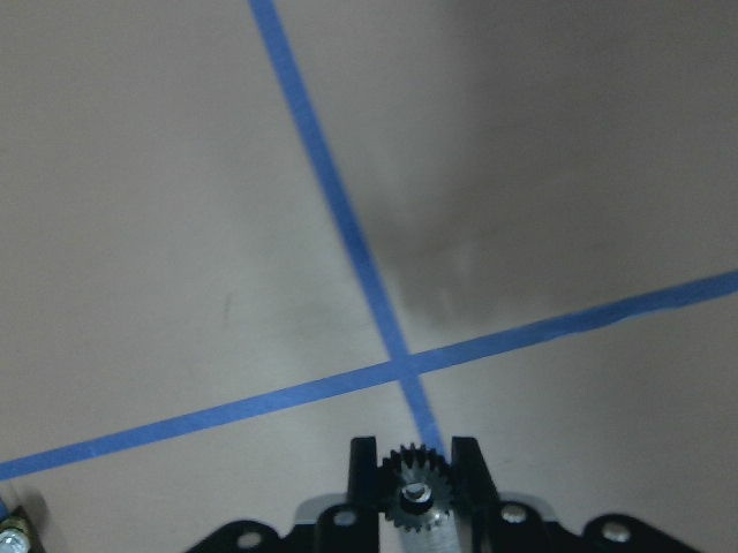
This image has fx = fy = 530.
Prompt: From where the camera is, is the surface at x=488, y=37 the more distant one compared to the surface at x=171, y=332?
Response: no

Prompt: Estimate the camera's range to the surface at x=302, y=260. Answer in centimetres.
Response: 21.7

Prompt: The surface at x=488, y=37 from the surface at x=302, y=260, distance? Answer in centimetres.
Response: 11.0

